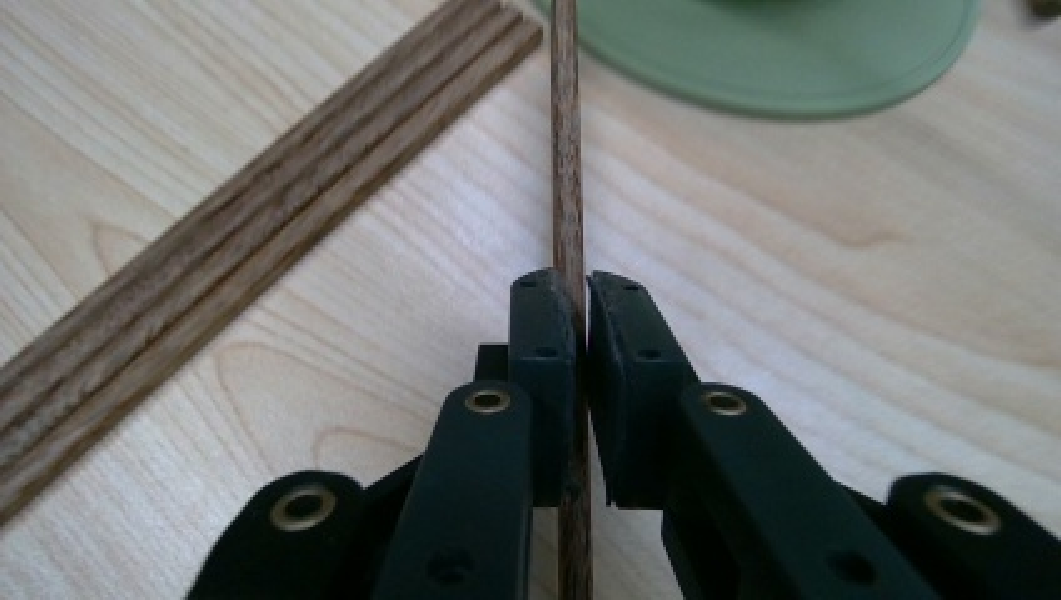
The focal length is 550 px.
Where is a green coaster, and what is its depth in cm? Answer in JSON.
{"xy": [764, 56], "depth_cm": 15.9}
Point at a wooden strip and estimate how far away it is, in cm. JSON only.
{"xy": [514, 36], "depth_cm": 15.4}
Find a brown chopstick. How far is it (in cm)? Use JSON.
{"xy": [474, 41], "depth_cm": 15.2}
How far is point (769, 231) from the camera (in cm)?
13.9
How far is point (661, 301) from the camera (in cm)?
12.9
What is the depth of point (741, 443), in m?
0.06
